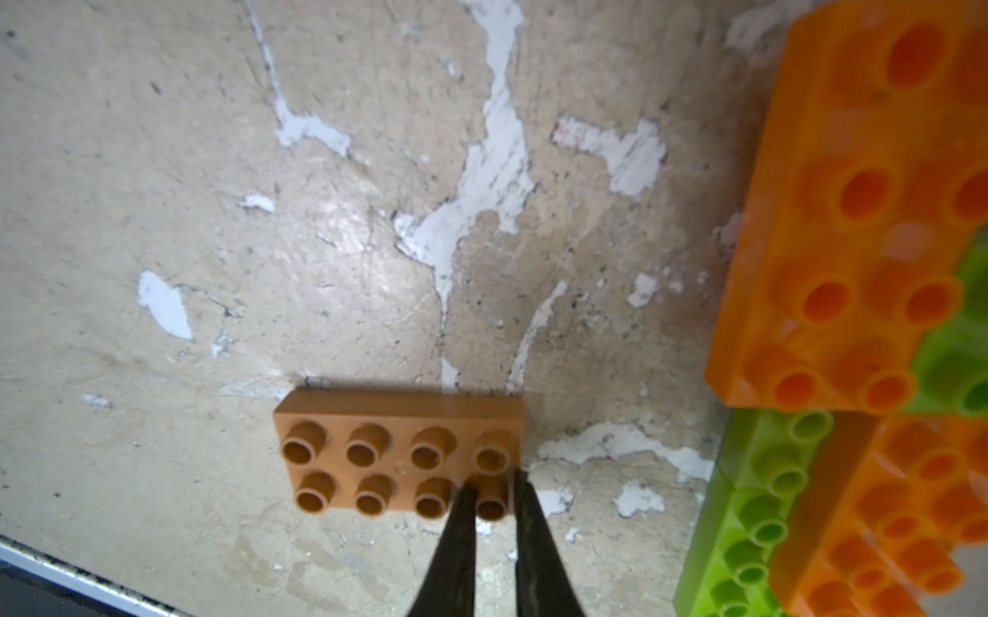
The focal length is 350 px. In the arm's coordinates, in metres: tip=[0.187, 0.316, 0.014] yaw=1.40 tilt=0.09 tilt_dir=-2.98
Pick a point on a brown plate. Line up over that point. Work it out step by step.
Brown plate: pixel (398, 453)
Spot straight below the gripper: (494, 505)
Offset right in the image: about -0.025 m
Offset up in the image: about 0.015 m
Image right, in the arm's axes = (cos(yaw), sin(yaw)) = (cos(1.40), sin(1.40)) = (0.170, 0.985)
Image up, in the arm's axes = (-sin(yaw), cos(yaw)) = (-0.985, 0.170)
Move = offset right * image right + offset up * image up = -0.025 * (0.170, 0.985) + 0.015 * (-0.985, 0.170) = (-0.019, -0.022) m
New position = tip + move = (0.187, 0.316) + (-0.019, -0.022) = (0.168, 0.294) m
Distance to move = sqrt((-0.019)^2 + (-0.022)^2) = 0.029 m
Lined up before the move (within 0.02 m)? 0.029 >= 0.02, so no
